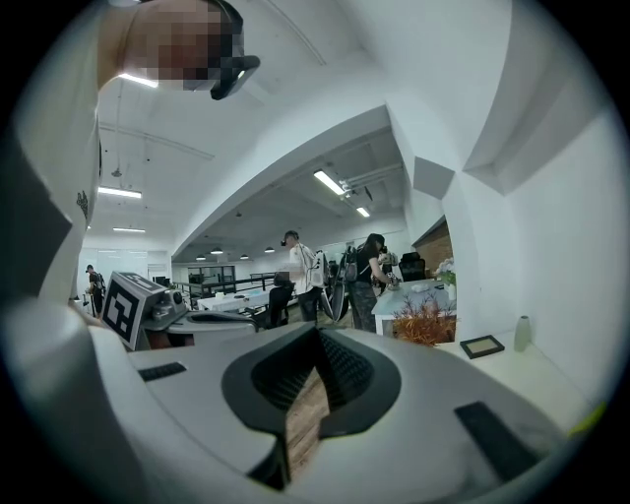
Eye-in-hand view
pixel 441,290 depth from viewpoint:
1.17 metres
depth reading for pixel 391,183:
3.60 metres
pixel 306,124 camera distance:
1.03 metres
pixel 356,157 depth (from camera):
2.59 metres
